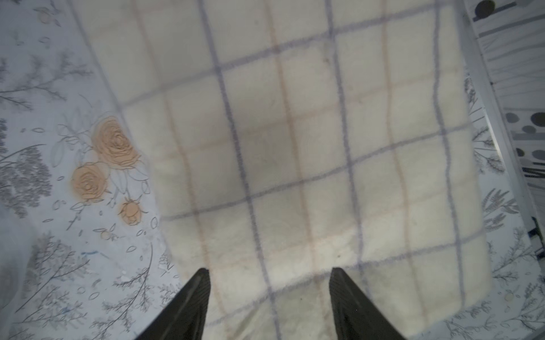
Of the spot at pixel (227, 278) and the spot at pixel (106, 210), the camera is closer to the spot at pixel (227, 278).
The camera's distance to the spot at pixel (431, 158) comes out to 0.12m.
The z-distance from the camera to the spot at pixel (396, 86) is 0.11m.
